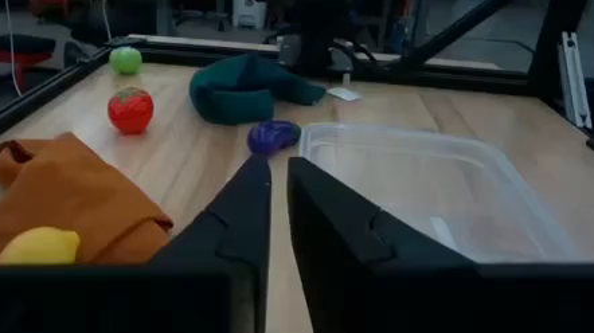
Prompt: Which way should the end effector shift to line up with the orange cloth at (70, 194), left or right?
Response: left

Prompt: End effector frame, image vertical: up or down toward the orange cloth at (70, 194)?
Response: down

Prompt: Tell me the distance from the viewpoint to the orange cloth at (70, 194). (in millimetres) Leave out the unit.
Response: 348

